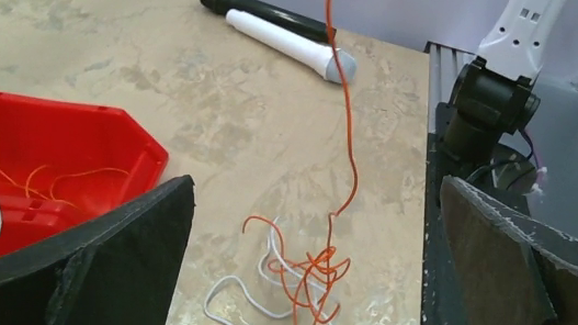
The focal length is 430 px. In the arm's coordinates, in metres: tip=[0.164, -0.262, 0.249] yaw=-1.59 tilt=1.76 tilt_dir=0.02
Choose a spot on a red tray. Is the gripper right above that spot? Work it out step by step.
Red tray: pixel (89, 155)
Where the gripper would land: below the image
Error right in the image ~ -0.197 m
Error up in the image ~ 0.200 m
Image right, in the arm's axes = (cos(yaw), sin(yaw)) = (cos(-1.59), sin(-1.59)) = (-0.019, -1.000)
Image up, in the arm's axes = (-sin(yaw), cos(yaw)) = (1.000, -0.019)
Move = error right * image right + error up * image up = -0.197 * (-0.019, -1.000) + 0.200 * (1.000, -0.019) = (0.204, 0.193) m
New position = tip + move = (0.164, -0.262) + (0.204, 0.193) = (0.368, -0.069) m
Length of the move = sqrt(0.204**2 + 0.193**2) = 0.281 m
Lined up (within 0.02 m)? 0.281 >= 0.02, so no
